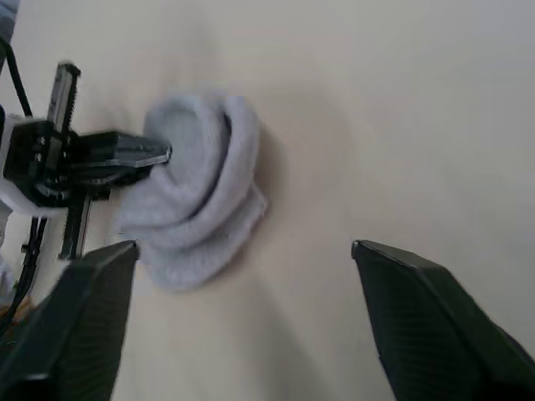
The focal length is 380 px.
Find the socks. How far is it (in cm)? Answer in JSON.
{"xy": [200, 190], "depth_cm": 16.7}
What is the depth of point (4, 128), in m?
0.206
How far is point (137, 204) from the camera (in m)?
0.206
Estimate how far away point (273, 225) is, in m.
0.160
